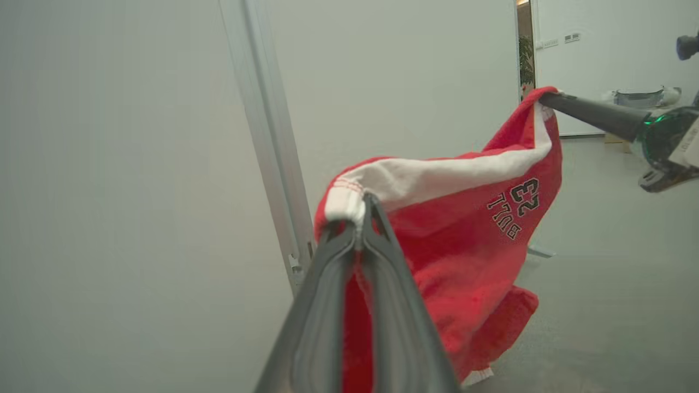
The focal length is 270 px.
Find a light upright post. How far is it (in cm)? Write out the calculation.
Position in the image: (273, 163)
Edges: (254, 146), (294, 138)
Size in the image = sqrt((294 - 254)**2 + (146 - 138)**2) = 41 px
Real size ~ 6.7 cm
Depth = focal length * real size / size in the image = 270 * 6.7 / 41 = 44.1 cm
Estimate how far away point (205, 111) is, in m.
0.356
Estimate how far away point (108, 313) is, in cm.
30.4
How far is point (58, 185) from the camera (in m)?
0.272
